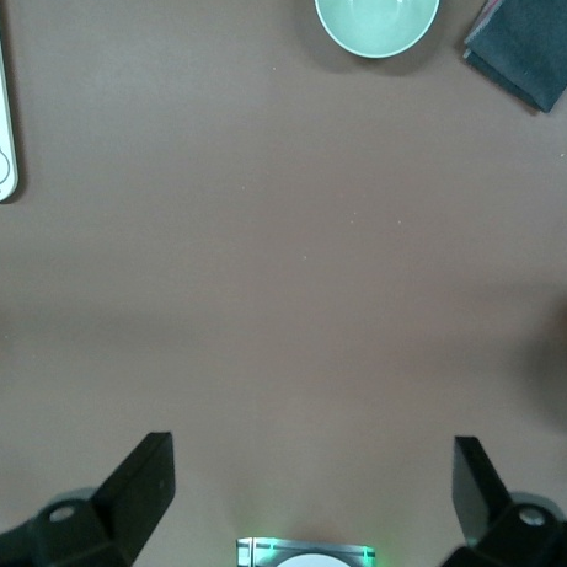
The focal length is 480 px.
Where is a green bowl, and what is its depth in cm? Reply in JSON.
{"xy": [374, 16], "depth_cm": 49.3}
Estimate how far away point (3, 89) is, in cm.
53.0
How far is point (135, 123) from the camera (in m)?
0.538
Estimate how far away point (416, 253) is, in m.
0.567
